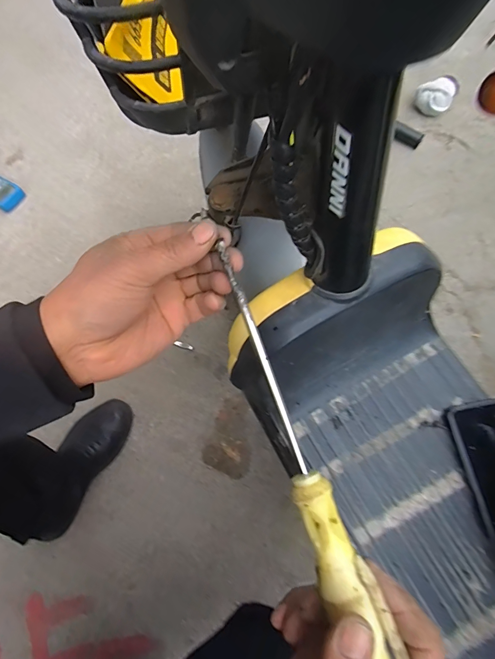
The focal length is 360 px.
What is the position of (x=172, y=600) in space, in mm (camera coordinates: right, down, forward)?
(-132, 476, 633)

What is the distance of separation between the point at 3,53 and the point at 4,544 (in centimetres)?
129.7

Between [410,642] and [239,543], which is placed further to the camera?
[239,543]

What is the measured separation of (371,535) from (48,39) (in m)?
1.444

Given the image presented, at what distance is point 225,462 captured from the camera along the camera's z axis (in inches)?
27.51

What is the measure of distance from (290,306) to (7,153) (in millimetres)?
1036

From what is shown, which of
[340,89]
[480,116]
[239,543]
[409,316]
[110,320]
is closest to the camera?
[340,89]

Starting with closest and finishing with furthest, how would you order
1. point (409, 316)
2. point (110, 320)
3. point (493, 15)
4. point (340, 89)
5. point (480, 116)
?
point (340, 89) → point (110, 320) → point (409, 316) → point (480, 116) → point (493, 15)

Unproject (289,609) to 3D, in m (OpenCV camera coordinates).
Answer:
(0.026, 0.175, 0.226)

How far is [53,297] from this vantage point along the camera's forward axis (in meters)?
0.221

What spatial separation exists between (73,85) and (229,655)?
132.4cm

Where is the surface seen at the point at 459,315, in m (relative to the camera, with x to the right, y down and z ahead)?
(0.454, -0.029, 0.774)

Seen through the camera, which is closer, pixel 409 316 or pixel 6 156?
pixel 409 316

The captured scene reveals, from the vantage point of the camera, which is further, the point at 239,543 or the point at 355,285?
the point at 239,543

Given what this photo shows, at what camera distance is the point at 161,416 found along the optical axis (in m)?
0.736

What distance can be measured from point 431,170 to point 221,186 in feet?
2.540

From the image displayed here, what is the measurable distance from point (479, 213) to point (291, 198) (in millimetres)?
818

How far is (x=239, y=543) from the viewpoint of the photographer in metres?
0.650

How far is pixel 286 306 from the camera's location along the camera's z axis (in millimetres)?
327

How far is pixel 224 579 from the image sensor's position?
63.5 centimetres

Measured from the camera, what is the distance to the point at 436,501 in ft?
1.212

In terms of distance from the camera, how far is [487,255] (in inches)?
32.30

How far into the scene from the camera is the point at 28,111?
1.014 metres
